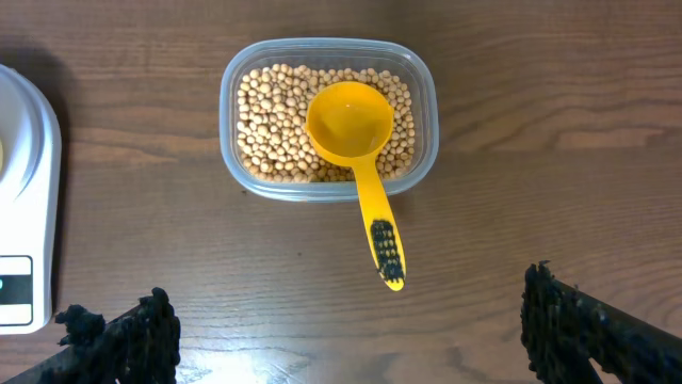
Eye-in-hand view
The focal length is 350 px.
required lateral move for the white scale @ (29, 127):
Left.
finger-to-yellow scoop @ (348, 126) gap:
196mm.
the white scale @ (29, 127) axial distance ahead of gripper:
189mm.
